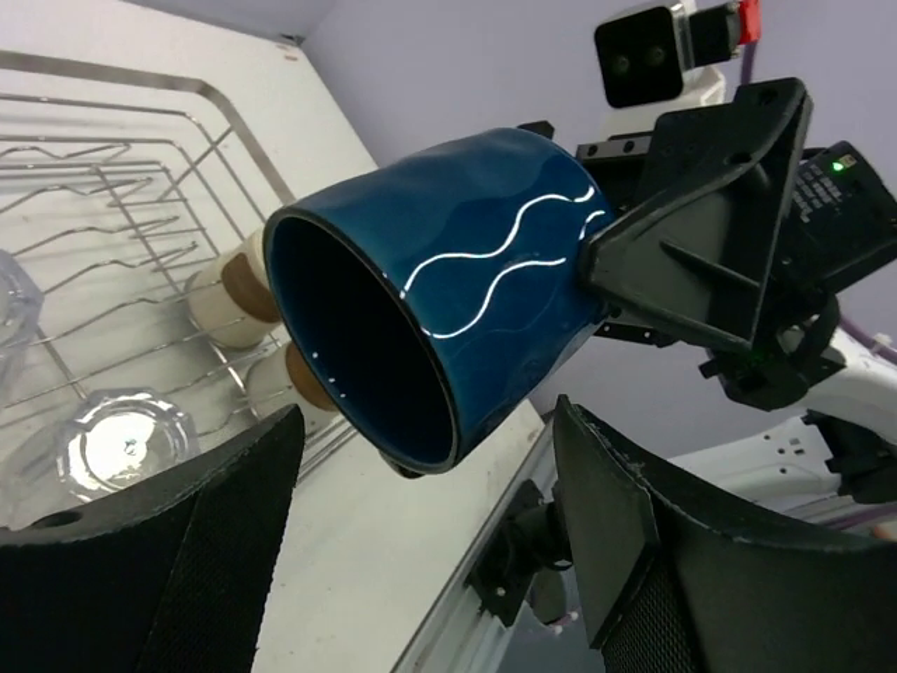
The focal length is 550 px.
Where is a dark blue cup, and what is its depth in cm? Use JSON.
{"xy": [422, 276], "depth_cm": 12.7}
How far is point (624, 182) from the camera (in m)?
0.252
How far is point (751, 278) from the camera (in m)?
0.191
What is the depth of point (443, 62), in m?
0.824
